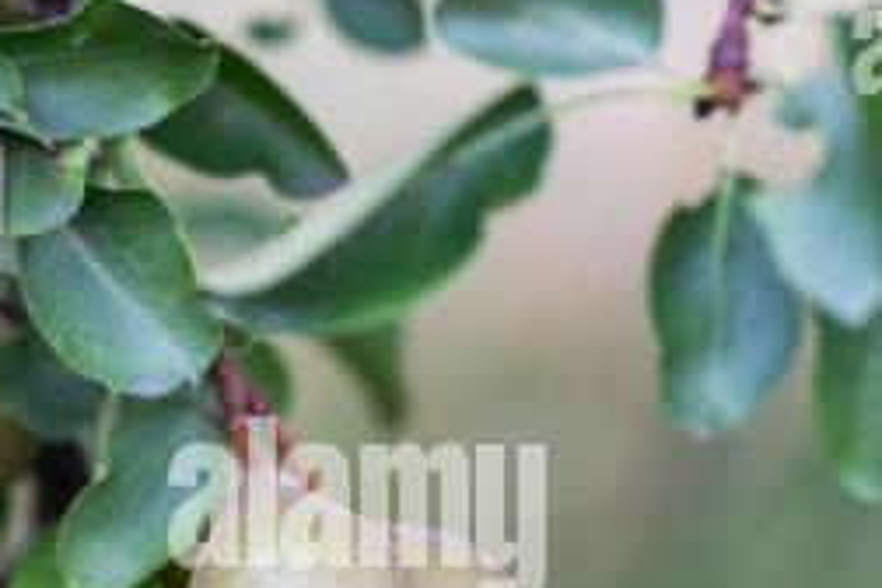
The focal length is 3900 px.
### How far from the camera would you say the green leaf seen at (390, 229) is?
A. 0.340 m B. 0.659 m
B. 0.659 m

